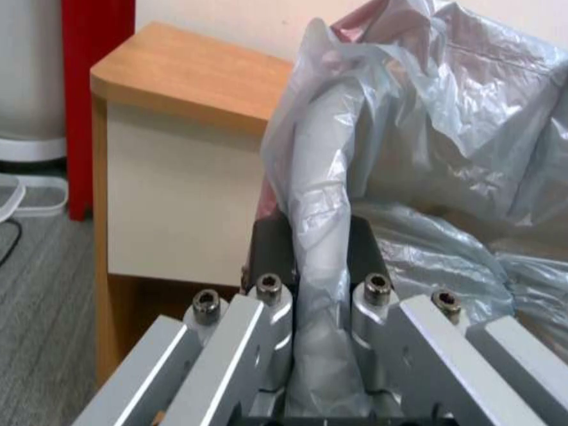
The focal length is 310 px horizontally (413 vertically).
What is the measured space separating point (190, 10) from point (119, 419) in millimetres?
602

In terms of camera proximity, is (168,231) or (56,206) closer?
(168,231)

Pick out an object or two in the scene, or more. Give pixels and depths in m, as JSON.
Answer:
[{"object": "table", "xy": [167, 193], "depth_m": 0.312}, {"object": "garbage bag", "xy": [443, 110], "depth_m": 0.123}]

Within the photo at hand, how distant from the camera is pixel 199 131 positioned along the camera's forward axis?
0.955 feet

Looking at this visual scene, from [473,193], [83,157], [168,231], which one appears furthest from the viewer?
[83,157]

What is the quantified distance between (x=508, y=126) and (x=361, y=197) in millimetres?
65

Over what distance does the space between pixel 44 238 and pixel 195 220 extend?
628mm

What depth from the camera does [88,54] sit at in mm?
669

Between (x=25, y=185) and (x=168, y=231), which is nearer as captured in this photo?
(x=168, y=231)

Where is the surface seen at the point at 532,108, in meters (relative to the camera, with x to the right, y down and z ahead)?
(0.106, -0.034, 0.134)

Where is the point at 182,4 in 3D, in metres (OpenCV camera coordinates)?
(-0.184, -0.283, 0.552)

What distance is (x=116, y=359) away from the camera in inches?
16.81

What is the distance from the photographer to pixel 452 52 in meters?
0.123

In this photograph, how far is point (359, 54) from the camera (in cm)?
10.9

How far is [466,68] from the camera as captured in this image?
0.413ft

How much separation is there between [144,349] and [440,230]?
13.0 centimetres

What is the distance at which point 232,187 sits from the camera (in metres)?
0.323

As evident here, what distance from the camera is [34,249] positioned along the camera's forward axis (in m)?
0.701
